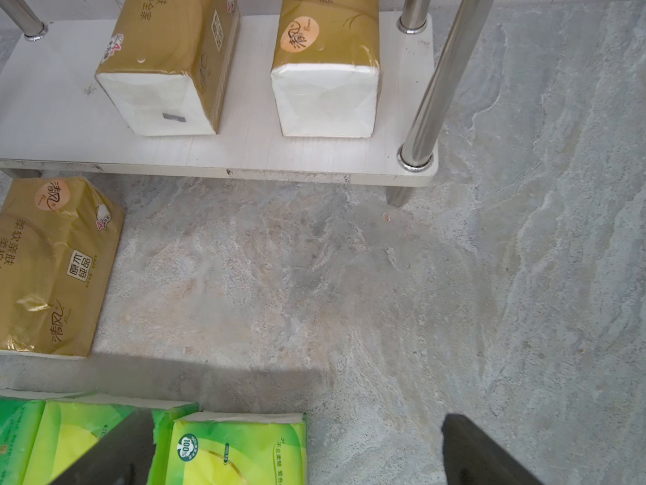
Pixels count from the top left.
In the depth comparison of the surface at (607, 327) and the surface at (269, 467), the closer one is the surface at (269, 467).
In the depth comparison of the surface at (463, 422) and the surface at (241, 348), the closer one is the surface at (463, 422).
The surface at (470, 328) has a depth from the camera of 29.2 cm.
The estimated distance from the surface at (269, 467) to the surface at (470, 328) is 20.8 cm.
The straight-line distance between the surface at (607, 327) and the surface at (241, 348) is 33.5 cm.
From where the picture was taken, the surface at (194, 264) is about 32.2 cm away.
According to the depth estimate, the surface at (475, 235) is 32.6 cm from the camera.
